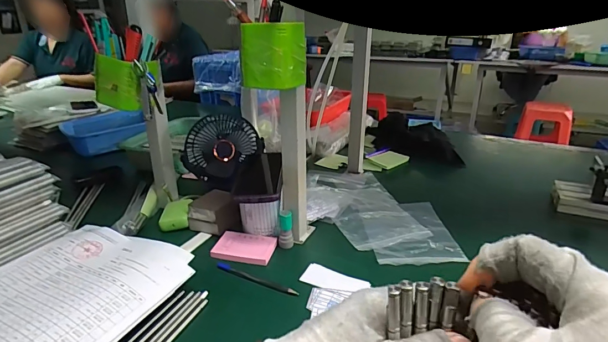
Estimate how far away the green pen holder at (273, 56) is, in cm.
52.1
